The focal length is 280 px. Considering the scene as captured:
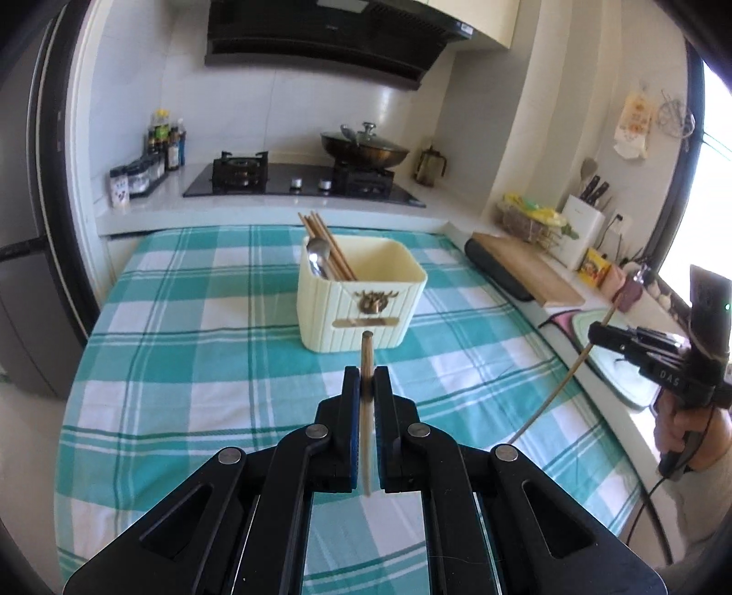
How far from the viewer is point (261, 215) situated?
63.2 centimetres

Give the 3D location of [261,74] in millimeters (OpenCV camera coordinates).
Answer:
(-397, -895, 782)

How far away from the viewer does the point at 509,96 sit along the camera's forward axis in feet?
2.34

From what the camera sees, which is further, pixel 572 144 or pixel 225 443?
pixel 572 144

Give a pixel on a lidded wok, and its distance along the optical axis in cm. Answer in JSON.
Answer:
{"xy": [366, 149], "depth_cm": 77.0}

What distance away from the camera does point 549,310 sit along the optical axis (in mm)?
510

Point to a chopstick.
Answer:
[366, 411]

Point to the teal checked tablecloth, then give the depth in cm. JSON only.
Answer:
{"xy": [183, 365], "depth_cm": 31.4}

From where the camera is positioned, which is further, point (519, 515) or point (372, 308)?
point (372, 308)

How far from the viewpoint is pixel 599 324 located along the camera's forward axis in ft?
0.63

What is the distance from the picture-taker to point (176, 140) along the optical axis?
753 millimetres

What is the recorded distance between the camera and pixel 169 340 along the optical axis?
0.34m

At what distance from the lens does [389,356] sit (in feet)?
1.37

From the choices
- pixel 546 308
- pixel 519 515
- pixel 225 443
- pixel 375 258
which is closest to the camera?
pixel 519 515

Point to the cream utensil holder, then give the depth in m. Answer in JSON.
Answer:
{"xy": [362, 297], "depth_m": 0.345}

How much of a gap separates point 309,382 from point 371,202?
602 millimetres

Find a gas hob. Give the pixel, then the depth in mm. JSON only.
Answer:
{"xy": [297, 181], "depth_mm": 736}

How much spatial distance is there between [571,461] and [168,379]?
23.30 inches

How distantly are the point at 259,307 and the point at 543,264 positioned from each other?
2.437ft

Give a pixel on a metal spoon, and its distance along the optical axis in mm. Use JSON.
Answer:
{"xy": [318, 259], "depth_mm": 387}

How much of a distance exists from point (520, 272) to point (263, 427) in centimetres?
60.7

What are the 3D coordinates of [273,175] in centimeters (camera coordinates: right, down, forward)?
(-30.2, -42.8, 84.6)

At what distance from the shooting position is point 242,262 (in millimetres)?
526
